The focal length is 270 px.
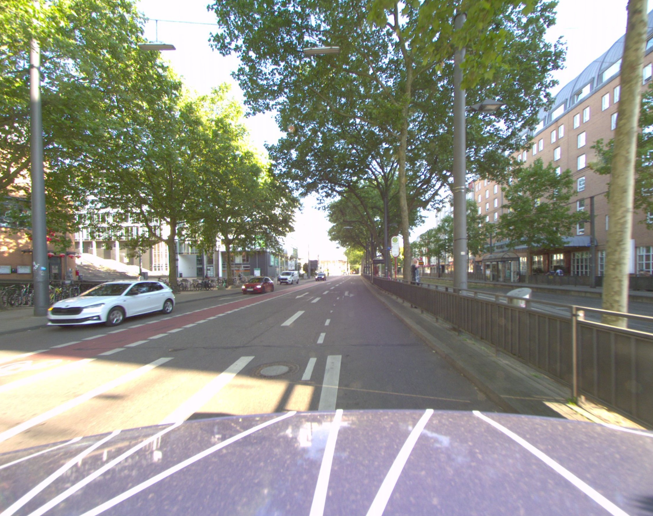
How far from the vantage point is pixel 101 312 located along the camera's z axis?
8.46 metres

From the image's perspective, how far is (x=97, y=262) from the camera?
59.2 m

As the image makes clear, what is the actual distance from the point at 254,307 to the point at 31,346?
24.7ft

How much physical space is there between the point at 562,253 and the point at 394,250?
3380 cm

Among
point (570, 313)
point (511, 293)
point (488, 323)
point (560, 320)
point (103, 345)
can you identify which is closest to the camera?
point (560, 320)

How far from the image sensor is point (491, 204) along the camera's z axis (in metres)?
54.8

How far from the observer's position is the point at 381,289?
18554 mm

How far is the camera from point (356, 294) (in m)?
19.4

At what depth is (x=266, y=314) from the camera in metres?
11.1

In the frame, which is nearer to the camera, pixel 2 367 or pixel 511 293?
pixel 2 367

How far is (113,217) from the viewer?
24667 mm

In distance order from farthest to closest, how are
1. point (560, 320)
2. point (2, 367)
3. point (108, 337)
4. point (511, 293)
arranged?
1. point (511, 293)
2. point (108, 337)
3. point (2, 367)
4. point (560, 320)

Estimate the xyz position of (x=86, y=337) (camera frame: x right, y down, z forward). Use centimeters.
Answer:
(-696, 233, 801)

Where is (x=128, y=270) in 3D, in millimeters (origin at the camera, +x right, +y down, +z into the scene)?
(-41609, 2729, 58793)

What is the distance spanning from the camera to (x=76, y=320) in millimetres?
8141

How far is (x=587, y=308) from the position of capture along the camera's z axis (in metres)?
10.7

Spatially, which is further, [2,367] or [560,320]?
[2,367]

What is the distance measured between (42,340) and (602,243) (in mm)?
45755

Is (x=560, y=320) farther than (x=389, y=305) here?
No

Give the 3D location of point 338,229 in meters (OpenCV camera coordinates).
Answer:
(2.17, -4.57, 43.96)

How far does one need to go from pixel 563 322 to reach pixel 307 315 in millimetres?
8546

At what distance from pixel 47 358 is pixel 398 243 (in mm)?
15991

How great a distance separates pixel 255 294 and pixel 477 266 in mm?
56351
